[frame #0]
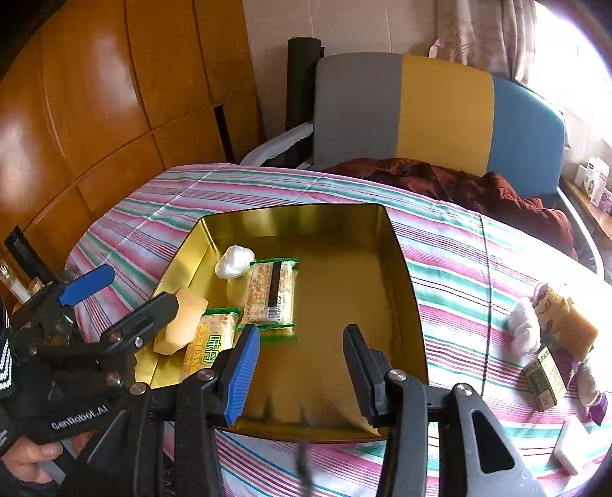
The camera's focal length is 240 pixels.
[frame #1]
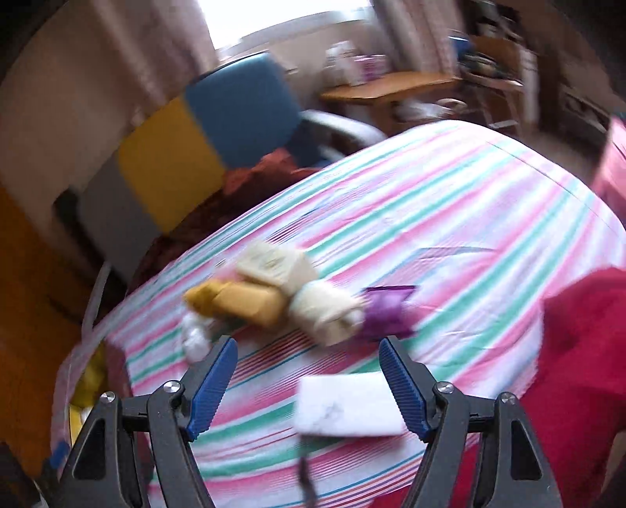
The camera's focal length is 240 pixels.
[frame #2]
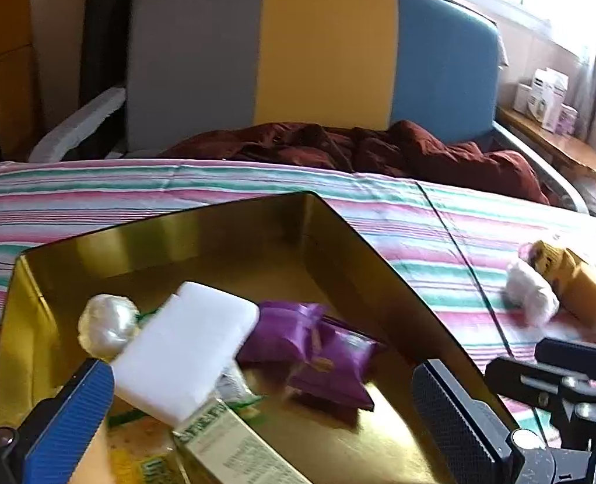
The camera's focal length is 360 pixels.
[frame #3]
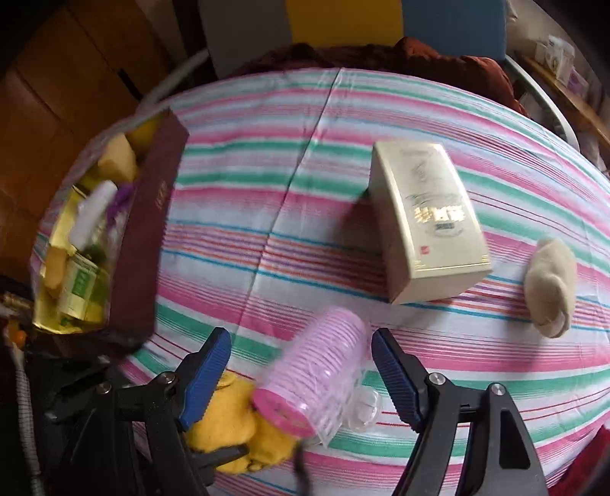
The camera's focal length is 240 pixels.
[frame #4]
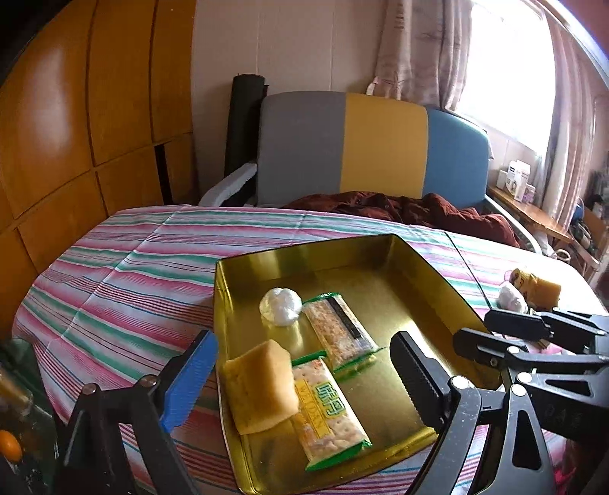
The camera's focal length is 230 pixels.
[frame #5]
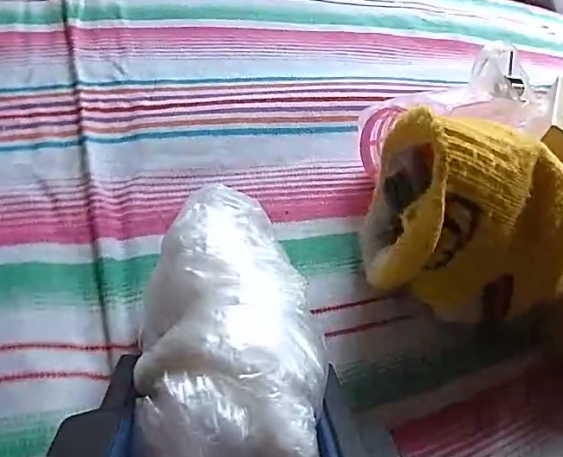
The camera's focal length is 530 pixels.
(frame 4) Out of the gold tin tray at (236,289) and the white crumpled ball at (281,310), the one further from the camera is the gold tin tray.
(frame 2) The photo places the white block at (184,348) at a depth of 7.7 inches.
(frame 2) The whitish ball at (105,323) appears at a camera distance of 8.1 inches.
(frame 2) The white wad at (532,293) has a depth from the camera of 12.0 inches.
